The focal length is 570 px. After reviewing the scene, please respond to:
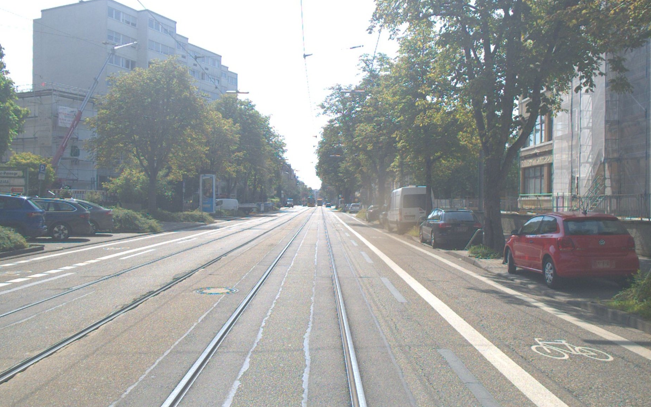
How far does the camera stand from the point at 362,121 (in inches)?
1817

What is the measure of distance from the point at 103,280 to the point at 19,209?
8811 millimetres

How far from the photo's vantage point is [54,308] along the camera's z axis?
809 cm

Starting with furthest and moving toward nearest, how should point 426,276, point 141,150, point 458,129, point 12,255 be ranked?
point 141,150, point 458,129, point 12,255, point 426,276

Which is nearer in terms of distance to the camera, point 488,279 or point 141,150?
point 488,279

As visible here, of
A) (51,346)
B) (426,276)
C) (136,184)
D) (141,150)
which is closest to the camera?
(51,346)

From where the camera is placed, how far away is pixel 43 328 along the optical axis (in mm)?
6759

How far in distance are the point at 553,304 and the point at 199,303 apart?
5681mm

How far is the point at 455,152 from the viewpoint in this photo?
88.0ft

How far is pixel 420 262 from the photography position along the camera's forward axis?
15.1 metres

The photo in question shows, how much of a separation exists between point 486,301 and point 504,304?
0.92 feet

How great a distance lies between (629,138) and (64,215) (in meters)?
28.0

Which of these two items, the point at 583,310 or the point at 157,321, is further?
the point at 583,310

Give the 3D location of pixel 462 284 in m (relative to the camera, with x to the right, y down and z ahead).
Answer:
(2.72, 1.52, 11.33)

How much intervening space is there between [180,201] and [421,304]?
57.3 meters

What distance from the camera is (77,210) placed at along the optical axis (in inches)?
841

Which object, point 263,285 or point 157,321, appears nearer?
point 157,321

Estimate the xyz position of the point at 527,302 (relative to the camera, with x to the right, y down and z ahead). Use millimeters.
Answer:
(3340, 1564, 9460)

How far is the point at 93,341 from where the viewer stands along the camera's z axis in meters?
6.25

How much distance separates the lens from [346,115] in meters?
46.1

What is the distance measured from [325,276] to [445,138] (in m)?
15.7

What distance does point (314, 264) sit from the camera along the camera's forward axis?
45.6 feet

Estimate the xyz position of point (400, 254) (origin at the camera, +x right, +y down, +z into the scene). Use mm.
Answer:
(2279, 1487, 17362)
